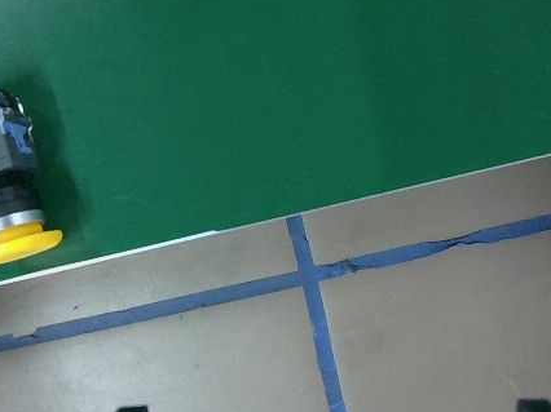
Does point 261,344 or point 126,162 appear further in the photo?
point 261,344

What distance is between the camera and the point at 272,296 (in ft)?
1.24

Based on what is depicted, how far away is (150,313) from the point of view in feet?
1.25

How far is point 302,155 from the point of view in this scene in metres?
0.30

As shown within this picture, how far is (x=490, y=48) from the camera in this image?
0.29 m

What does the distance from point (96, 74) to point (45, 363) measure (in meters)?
0.20

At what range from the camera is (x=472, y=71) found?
0.29m

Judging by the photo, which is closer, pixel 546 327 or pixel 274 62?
pixel 274 62

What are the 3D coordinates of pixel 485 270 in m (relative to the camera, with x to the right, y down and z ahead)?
(0.130, 0.040, 0.371)

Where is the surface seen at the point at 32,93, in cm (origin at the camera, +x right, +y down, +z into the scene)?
(-12.1, -5.6, 30.1)

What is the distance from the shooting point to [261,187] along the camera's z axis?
0.977ft

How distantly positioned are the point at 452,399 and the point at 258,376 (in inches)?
4.88

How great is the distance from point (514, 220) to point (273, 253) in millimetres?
149

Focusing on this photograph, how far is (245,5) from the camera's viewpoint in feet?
0.95

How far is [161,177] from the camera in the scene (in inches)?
11.83

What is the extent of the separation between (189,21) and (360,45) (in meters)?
0.08

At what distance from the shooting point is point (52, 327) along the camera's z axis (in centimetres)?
38.4

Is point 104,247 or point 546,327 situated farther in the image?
point 546,327

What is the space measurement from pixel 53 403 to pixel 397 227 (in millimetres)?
246

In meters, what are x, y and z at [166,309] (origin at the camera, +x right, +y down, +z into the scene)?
(-0.069, 0.065, 0.380)

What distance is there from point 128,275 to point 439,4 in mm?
239
